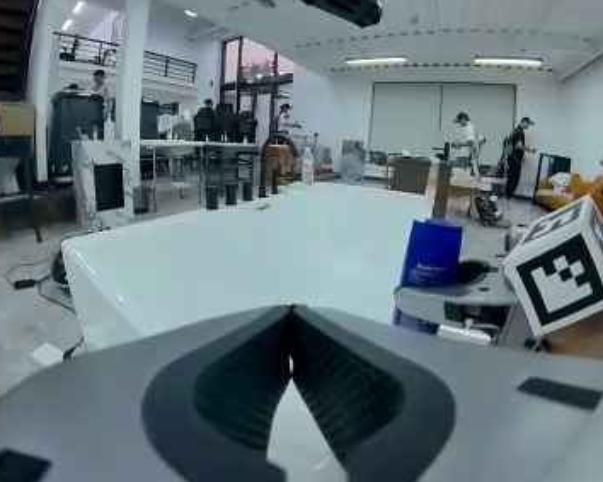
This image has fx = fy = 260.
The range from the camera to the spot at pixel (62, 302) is 1.06 m.
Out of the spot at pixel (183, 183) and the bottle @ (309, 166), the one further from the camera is the spot at pixel (183, 183).
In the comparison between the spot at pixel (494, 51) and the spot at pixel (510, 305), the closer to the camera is the spot at pixel (510, 305).
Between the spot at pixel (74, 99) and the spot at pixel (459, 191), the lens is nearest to the spot at pixel (74, 99).
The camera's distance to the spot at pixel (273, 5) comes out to 2.15 m.
